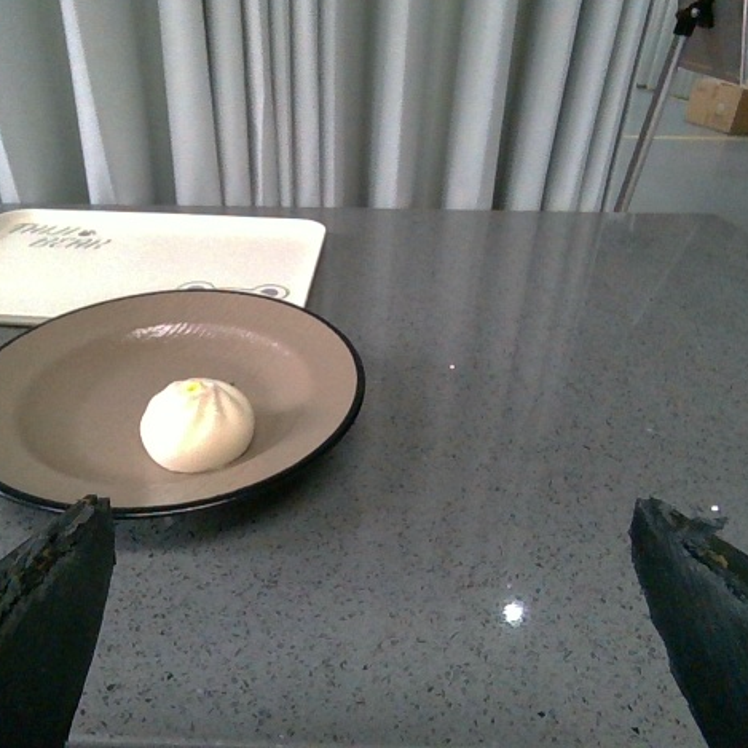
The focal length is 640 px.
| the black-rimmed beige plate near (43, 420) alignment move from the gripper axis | left 0.158m and down 0.133m |
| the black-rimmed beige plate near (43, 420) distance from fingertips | 0.302m |
